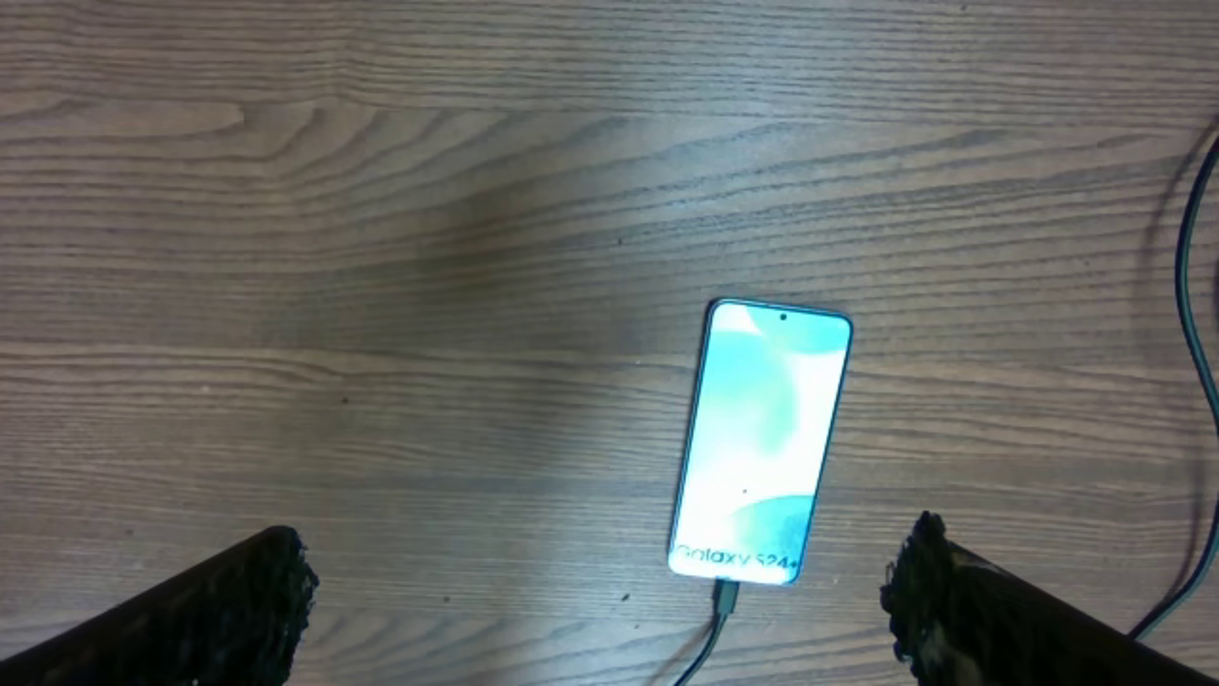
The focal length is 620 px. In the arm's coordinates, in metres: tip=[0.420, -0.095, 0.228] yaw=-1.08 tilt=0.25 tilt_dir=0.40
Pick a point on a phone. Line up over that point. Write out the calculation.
Phone: pixel (776, 345)
Where the gripper would land: (598, 318)
Gap right in the picture ≈ 0.092 m
Gap up in the picture ≈ -0.012 m
Picture right, in the arm's axes = (cos(yaw), sin(yaw)) = (cos(-1.08), sin(-1.08)) = (0.471, -0.882)
Picture up, in the arm's axes = (-sin(yaw), cos(yaw)) = (0.882, 0.471)
Move = gap right * picture right + gap up * picture up = 0.092 * (0.471, -0.882) + (-0.012) * (0.882, 0.471) = (0.033, -0.087) m
New position = tip + move = (0.420, -0.095) + (0.033, -0.087) = (0.453, -0.182) m
Length of the move = sqrt(0.033^2 + (-0.087)^2) = 0.093 m
Already lined up (within 0.02 m)? 0.093 >= 0.02, so no
